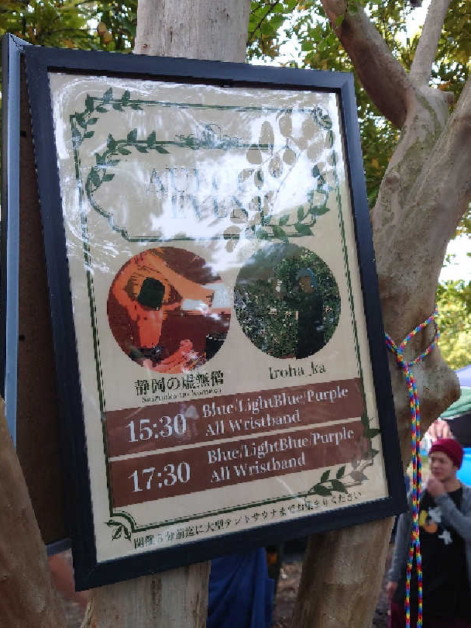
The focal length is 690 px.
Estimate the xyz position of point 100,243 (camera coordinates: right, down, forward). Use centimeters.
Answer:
(-31, -16, 160)

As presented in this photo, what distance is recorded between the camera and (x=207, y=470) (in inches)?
64.6

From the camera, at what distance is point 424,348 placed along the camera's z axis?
2245mm

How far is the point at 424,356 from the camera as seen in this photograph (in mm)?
2240

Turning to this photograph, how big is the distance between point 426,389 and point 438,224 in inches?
20.7

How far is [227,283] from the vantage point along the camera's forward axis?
1744mm

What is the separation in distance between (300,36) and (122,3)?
4.95 ft

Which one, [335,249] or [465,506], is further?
[465,506]

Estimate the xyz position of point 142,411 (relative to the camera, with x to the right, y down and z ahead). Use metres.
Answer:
(-0.21, 0.22, 1.58)

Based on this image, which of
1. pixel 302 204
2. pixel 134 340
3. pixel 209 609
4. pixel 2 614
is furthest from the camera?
pixel 209 609

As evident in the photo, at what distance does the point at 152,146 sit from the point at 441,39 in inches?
174

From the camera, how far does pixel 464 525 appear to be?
434 cm

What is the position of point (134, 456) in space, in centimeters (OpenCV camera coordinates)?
(-23, 32, 155)

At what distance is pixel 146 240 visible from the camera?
165cm

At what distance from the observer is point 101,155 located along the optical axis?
5.34 ft

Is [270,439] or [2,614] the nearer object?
[2,614]

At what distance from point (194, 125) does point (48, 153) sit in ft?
1.27

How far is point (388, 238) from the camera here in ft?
7.37

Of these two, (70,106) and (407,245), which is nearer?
(70,106)

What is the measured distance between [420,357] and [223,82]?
3.42 ft

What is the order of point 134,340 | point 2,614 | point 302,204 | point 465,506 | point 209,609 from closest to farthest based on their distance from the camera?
1. point 2,614
2. point 134,340
3. point 302,204
4. point 209,609
5. point 465,506

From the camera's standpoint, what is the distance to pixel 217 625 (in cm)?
275

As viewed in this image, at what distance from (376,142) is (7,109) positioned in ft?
15.7
